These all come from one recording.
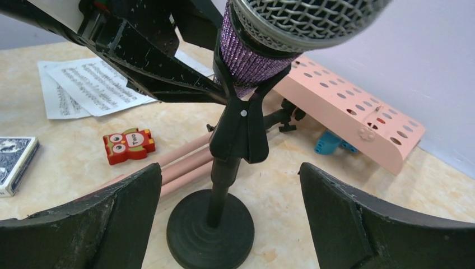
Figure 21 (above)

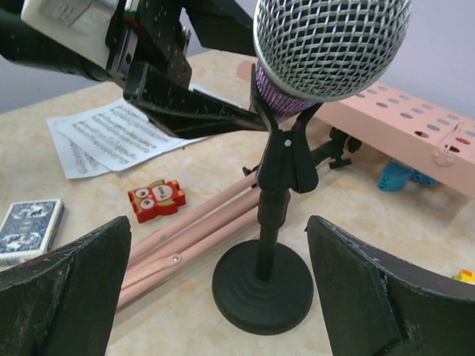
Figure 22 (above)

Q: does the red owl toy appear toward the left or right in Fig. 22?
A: left
